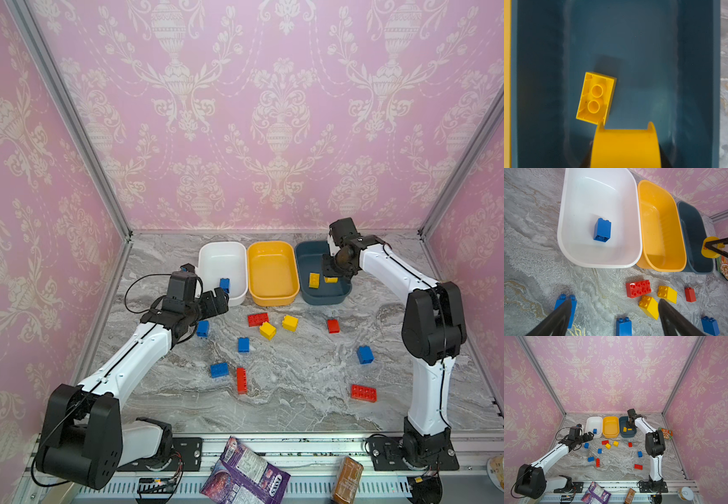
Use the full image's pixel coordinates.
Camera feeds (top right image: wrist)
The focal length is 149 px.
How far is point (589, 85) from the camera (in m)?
0.160
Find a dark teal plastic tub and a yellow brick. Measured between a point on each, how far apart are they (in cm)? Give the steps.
Dark teal plastic tub: pixel (541, 29), depth ≈ 14.5 cm
Yellow brick: pixel (595, 96), depth ≈ 15.7 cm
Offset across the image ≈ 8.2 cm
Depth offset = 15.7 - 14.5 = 1.2 cm
Straight-line distance = √(offset across the image² + depth offset²) = √(8.2² + 1.2²) = 8.3 cm
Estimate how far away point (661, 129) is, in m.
0.175
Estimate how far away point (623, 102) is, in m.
0.177
